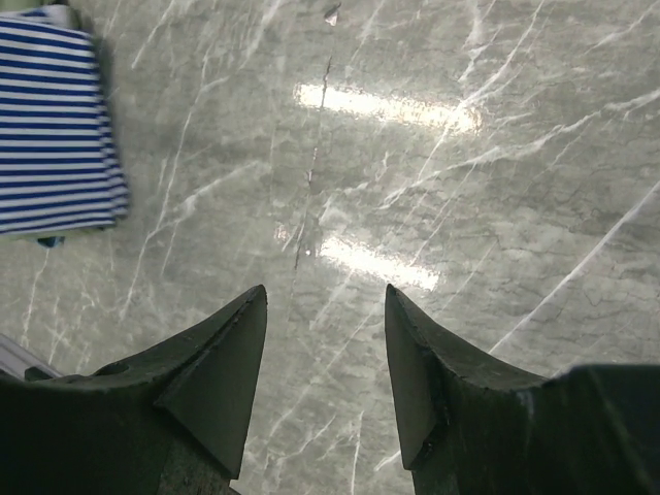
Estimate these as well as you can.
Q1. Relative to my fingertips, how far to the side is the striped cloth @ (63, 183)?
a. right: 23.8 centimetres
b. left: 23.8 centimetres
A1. b

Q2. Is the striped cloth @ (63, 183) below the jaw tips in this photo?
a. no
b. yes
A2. a

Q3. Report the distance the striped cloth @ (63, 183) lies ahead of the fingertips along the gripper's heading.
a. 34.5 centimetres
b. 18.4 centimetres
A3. b

